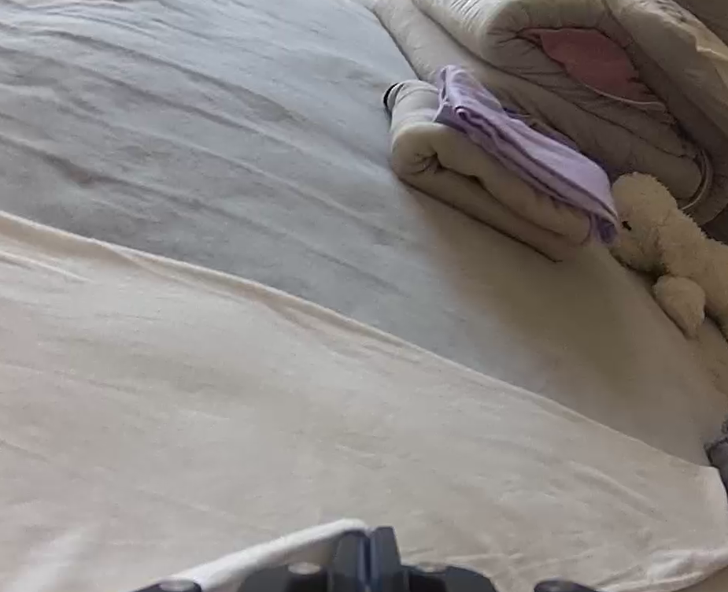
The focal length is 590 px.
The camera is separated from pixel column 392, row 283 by 34 cm.
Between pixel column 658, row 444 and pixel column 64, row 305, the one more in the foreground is pixel column 64, row 305.
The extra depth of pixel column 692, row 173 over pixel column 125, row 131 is 50 cm.
